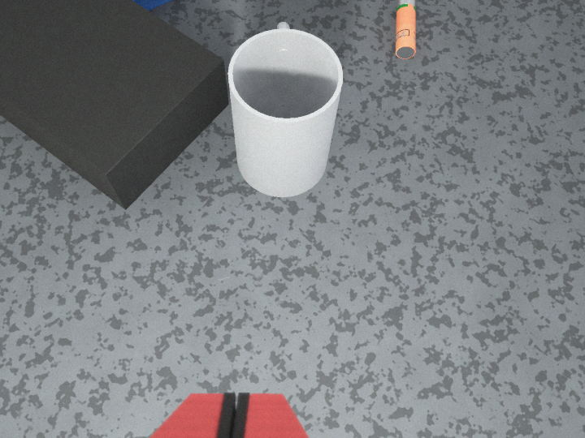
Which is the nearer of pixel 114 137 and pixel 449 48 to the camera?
pixel 114 137

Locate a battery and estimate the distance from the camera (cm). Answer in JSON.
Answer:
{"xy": [405, 28], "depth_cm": 52.3}

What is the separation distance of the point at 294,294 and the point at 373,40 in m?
0.264

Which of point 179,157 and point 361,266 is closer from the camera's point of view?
point 361,266

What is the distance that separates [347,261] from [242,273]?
0.084 m

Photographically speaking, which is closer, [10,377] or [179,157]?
[10,377]

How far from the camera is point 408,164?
1.594 feet

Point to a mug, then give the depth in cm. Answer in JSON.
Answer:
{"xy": [283, 91], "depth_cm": 45.7}

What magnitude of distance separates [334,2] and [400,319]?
32.2 centimetres

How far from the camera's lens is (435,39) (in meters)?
0.542

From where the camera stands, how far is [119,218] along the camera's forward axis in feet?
1.493

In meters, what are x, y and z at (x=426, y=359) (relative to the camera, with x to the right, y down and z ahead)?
(0.101, 0.106, 0.419)

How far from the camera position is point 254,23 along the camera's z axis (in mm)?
541

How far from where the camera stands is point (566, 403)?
411 millimetres

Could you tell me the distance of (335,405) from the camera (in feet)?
1.324

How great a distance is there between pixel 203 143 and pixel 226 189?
5.0cm

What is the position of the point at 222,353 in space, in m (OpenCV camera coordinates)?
(-0.052, 0.100, 0.415)

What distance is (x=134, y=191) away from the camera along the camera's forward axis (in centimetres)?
45.1

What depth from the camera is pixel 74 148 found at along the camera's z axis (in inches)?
16.07

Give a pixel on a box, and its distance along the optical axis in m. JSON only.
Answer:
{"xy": [106, 88], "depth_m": 0.430}
